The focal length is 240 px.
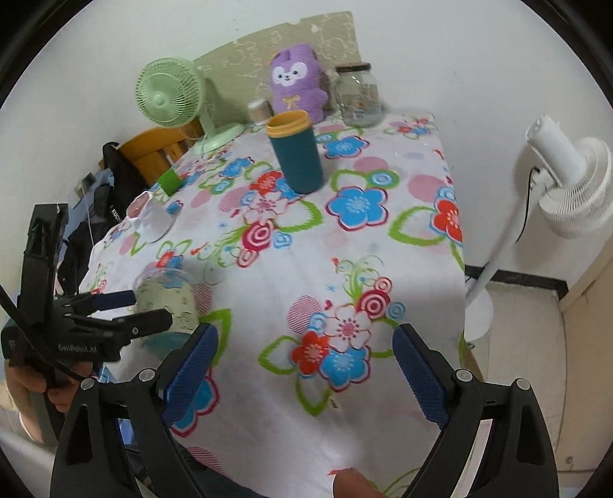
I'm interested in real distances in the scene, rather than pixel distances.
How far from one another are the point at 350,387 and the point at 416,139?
0.418m

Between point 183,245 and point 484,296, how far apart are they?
1.165m

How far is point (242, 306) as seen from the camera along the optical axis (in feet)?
0.769

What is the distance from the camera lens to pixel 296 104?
1.506ft

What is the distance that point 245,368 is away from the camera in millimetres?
193

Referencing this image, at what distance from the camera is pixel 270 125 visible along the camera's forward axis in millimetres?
268

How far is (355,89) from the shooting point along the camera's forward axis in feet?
1.198

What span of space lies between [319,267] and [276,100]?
1.547 feet

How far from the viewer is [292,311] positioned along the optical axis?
0.714 feet

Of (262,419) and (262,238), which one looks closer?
(262,419)

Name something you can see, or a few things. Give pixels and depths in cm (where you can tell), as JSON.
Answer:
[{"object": "cup", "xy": [165, 303], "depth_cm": 18.8}, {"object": "white floor fan", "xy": [567, 180]}]

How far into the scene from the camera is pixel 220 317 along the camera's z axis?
0.233m

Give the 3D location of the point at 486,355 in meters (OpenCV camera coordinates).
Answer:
(0.778, 0.403, 0.730)

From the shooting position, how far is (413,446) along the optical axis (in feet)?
0.393

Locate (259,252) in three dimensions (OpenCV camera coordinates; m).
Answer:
(-0.054, -0.011, 0.275)

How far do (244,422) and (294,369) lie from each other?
6.6cm

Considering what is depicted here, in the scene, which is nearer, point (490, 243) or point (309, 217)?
point (309, 217)

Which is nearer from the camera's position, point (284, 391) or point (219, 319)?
point (284, 391)
